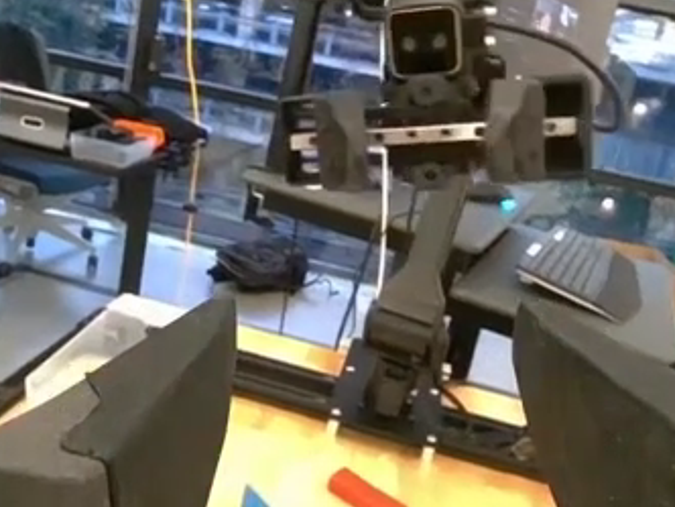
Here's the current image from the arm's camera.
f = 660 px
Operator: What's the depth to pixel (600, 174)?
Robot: About 3.50 m.
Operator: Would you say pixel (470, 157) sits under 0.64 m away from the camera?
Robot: Yep.
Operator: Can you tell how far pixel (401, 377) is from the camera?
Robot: About 0.75 m.
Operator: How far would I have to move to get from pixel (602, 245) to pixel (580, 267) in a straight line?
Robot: About 0.27 m.
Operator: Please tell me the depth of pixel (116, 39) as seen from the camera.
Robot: About 3.53 m.
